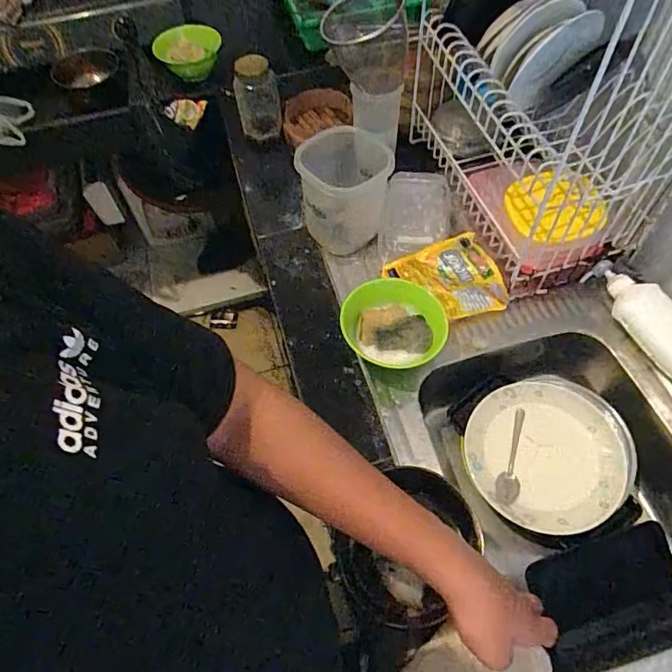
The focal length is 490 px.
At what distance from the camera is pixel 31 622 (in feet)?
1.39

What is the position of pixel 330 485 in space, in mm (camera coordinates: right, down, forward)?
(-5, 129, 426)

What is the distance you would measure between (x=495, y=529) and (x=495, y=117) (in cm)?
58.7

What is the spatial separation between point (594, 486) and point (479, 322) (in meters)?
0.28

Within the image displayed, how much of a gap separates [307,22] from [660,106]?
0.84 metres

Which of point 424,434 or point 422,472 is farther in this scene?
point 424,434

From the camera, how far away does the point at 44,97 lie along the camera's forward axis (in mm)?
1148

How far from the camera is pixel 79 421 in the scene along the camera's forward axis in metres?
0.23

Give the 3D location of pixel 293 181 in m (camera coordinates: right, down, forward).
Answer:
(-0.096, -0.345, 1.099)

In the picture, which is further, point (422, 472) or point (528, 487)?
point (528, 487)

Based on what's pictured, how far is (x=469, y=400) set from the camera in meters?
0.80

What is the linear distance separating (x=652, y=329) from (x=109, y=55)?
1.24 m

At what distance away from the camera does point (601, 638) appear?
66.4cm

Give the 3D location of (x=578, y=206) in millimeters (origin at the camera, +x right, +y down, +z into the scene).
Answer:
(338, -181, 688)

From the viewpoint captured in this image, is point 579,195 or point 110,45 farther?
point 110,45

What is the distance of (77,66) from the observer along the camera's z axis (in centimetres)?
112.7

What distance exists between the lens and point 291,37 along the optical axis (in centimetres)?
123.8

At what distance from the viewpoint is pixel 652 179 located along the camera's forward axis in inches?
25.41

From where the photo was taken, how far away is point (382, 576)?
0.60 m

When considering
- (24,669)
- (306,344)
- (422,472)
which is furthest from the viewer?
(306,344)

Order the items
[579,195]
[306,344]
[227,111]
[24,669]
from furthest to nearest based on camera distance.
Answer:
[227,111]
[306,344]
[579,195]
[24,669]

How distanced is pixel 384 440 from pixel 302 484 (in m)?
0.28

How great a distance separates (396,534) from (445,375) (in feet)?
1.68
